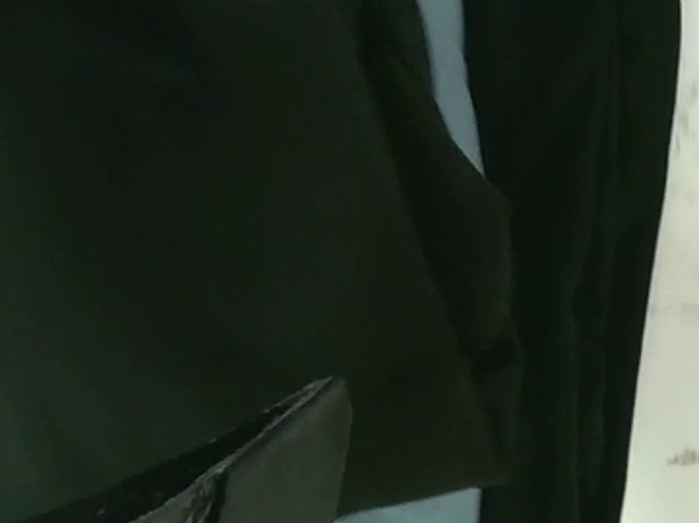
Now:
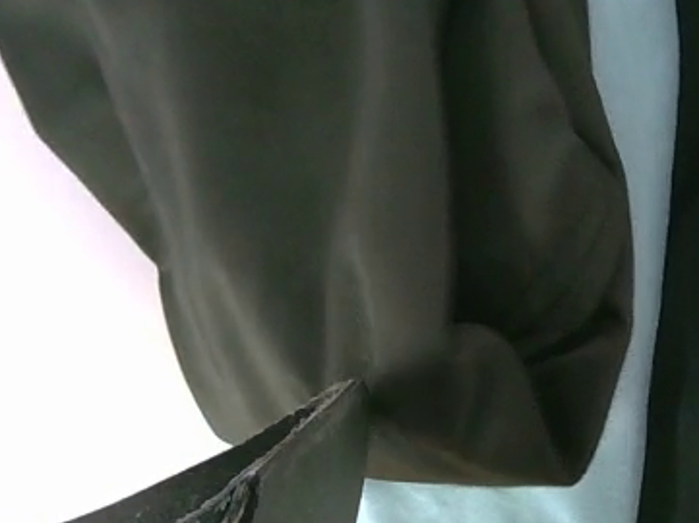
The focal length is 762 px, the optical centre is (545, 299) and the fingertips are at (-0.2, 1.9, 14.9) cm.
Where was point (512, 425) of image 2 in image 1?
[460, 431]
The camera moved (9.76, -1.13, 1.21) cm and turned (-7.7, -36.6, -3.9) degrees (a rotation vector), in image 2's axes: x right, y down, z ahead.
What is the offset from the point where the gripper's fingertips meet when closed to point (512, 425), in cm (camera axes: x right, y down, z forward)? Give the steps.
In image 1: (460, 431)
Lens distortion: small
Without the rotation = (460, 431) rotated by (7.7, 36.6, 3.9) degrees = (980, 347)
Shift in x = 980 - 512 = 468 px
Pixels from centre = 980 - 545 = 435 px
Depth = (focal length * move right - pixels from centre * move ahead) / shift = (762 * 9.76 - 435 * 1.21) / 468 = (7437.12 - 526.35) / 468 = 6910.77 / 468 = 14.8 cm
Right of the camera = (x - centre x) * depth / focal length = (512 - 545) * 14.8 / 762 = -0.6 cm
Down from the camera = (y - centre y) * depth / focal length = (425 - 299) * 14.8 / 762 = 2.4 cm
From the fingertips = (right, down, depth) - fingertips = (-0.6, 2.4, 14.8) - (-0.2, 1.9, 14.9) = (-0.4, 0.5, -0.1) cm
Between the fingers? yes
